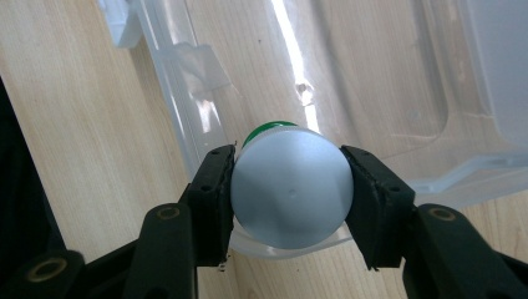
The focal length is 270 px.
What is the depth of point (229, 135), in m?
0.213
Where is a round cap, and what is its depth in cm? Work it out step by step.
Position in the image: (292, 188)
Edge pixels: (292, 127), (292, 248)
Apparent size = 248 - 127 = 121 px
Actual size: about 3.9 cm
Depth = focal length * actual size / apparent size = 270 * 3.9 / 121 = 8.7 cm
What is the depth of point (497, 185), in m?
0.218
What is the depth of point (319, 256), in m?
0.221
